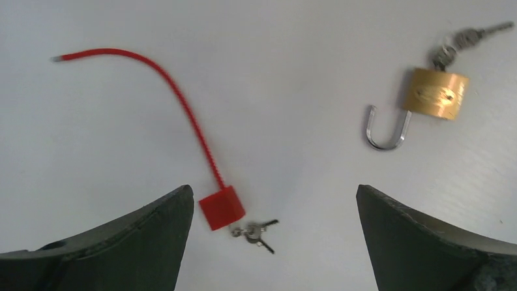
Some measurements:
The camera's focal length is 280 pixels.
Does the key at <467, 39> appear on the left or right relative to the tool tip?
right
Along the approach vector, what's the offset from the TCP to the key at <467, 39>? Roughly is fine.
About 110 millimeters.
